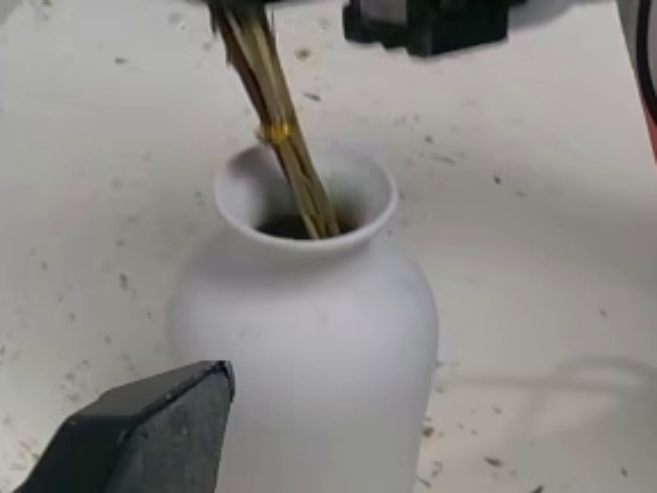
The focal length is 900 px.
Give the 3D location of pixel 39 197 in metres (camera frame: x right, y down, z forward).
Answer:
(-0.132, -0.022, 0.439)

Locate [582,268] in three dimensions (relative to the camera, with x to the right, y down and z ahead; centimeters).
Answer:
(11.9, 1.0, 41.3)

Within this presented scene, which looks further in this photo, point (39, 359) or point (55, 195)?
point (55, 195)

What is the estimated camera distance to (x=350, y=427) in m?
0.23

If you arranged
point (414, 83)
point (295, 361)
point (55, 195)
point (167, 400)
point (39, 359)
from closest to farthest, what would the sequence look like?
1. point (167, 400)
2. point (295, 361)
3. point (39, 359)
4. point (55, 195)
5. point (414, 83)

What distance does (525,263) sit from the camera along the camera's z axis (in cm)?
41.3

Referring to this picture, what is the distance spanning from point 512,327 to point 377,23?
18.2cm

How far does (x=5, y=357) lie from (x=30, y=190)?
0.353 feet

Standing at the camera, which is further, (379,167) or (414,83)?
(414,83)

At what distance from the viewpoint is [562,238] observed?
0.43m

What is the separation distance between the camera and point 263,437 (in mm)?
228

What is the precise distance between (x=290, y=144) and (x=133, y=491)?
0.15 metres

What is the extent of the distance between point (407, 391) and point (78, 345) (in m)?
0.17

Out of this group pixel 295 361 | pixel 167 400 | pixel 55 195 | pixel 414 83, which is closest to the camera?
pixel 167 400

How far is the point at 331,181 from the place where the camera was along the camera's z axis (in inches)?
9.20

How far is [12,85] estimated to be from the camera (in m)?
0.52

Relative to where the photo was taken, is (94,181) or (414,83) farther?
(414,83)

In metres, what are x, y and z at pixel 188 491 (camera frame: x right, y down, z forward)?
(-0.014, 0.024, 0.089)

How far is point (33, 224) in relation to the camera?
42.2cm

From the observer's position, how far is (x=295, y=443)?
227mm

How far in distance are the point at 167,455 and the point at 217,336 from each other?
0.14m

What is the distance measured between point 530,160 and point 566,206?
4.2cm

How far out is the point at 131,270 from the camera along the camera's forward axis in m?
0.40
